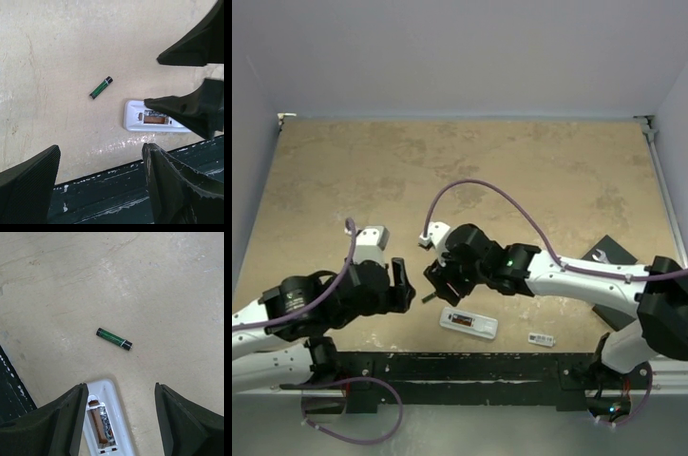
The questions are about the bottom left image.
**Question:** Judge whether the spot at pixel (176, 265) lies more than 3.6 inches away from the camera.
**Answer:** yes

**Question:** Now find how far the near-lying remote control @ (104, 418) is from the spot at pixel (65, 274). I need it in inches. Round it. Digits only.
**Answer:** 7

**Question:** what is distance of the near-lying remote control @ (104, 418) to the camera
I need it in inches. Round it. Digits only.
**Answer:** 9

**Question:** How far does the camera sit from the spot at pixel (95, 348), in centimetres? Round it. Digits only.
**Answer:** 24

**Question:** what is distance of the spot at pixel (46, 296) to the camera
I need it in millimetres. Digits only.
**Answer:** 251

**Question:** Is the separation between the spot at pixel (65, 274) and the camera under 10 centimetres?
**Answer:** no

